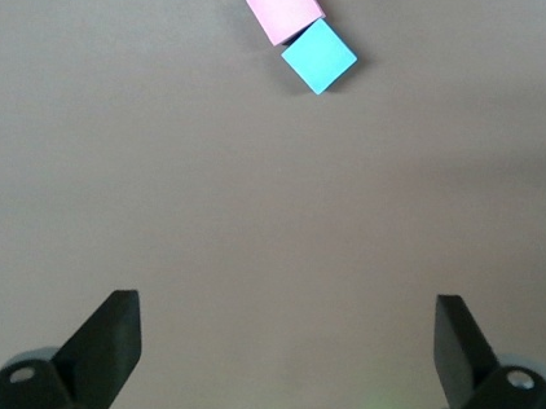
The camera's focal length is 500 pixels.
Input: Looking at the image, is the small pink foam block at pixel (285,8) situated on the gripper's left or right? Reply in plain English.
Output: For alignment with the small pink foam block at pixel (285,8), the direction of travel is left.
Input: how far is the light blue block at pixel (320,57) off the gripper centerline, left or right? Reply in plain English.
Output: The off-center distance of the light blue block at pixel (320,57) from the gripper centerline is 1 cm to the right.
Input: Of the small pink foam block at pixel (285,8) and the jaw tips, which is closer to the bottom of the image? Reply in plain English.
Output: The jaw tips are closer to the bottom edge than the small pink foam block at pixel (285,8).
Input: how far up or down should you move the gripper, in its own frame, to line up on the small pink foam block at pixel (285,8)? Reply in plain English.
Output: In end-effector coordinates, the vertical delta from the gripper's pointing axis to the small pink foam block at pixel (285,8) is 16 cm up.
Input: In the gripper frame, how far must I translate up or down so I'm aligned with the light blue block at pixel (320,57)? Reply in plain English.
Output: The up/down offset of the light blue block at pixel (320,57) from the tool axis, in the end effector's frame, is 11 cm up.
